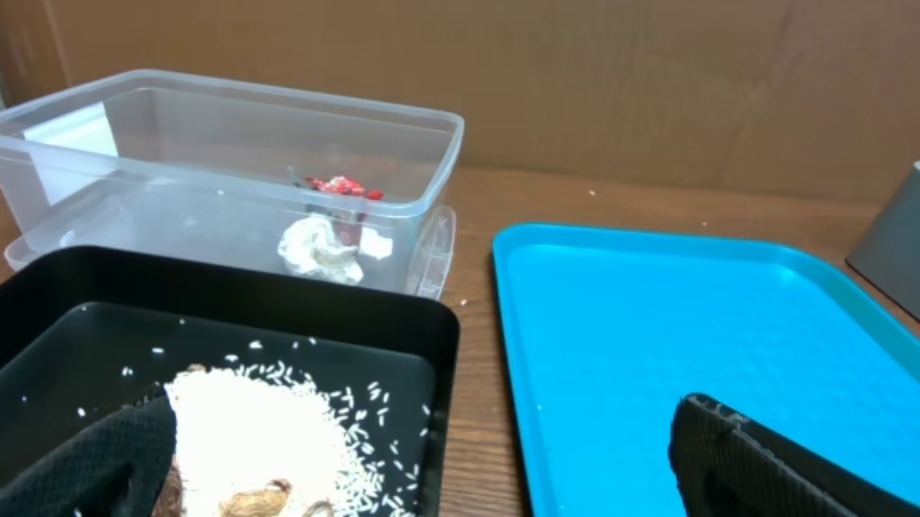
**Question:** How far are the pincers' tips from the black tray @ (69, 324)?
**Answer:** 13.0 inches

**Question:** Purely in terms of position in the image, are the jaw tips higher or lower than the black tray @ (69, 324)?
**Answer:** lower

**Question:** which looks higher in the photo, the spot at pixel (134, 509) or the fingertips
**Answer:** the fingertips

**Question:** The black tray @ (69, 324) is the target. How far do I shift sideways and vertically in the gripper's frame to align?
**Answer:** 9.0 inches to the left / 5.0 inches down

